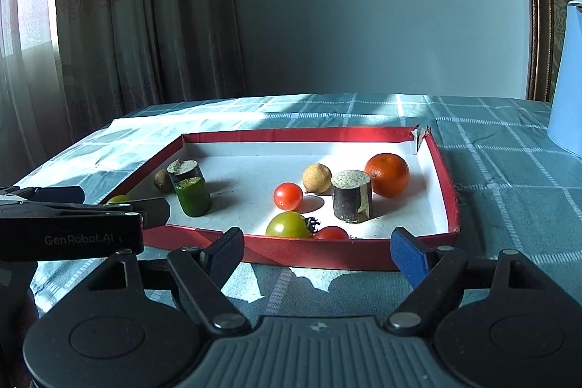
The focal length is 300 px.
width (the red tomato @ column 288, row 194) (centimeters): 3
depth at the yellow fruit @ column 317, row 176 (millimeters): 281
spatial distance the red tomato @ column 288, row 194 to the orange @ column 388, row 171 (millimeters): 92
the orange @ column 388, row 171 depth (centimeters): 26
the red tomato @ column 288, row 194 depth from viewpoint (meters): 0.26
